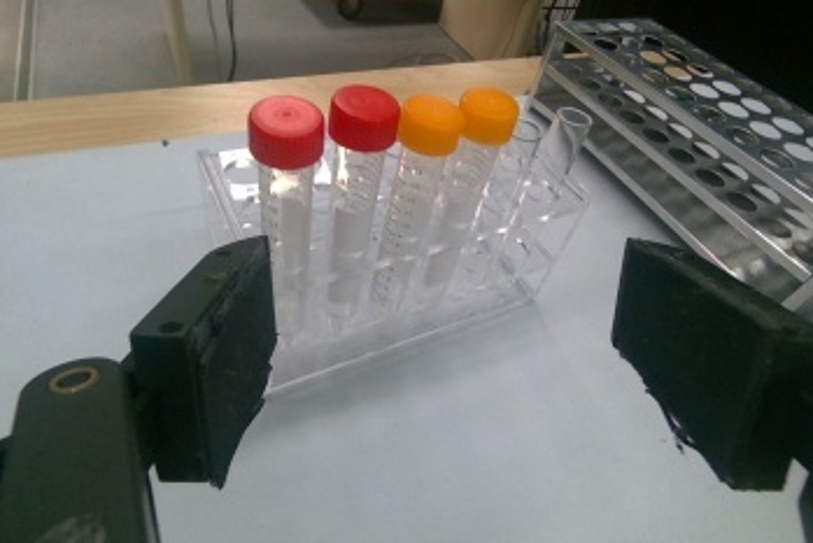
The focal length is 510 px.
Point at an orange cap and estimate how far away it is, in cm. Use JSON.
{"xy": [429, 129], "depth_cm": 15.8}
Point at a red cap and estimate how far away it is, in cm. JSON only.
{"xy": [285, 124], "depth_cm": 13.5}
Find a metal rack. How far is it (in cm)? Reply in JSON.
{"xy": [758, 182], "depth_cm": 29.2}
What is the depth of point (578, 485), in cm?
21.1
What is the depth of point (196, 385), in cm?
6.6
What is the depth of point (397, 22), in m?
2.289
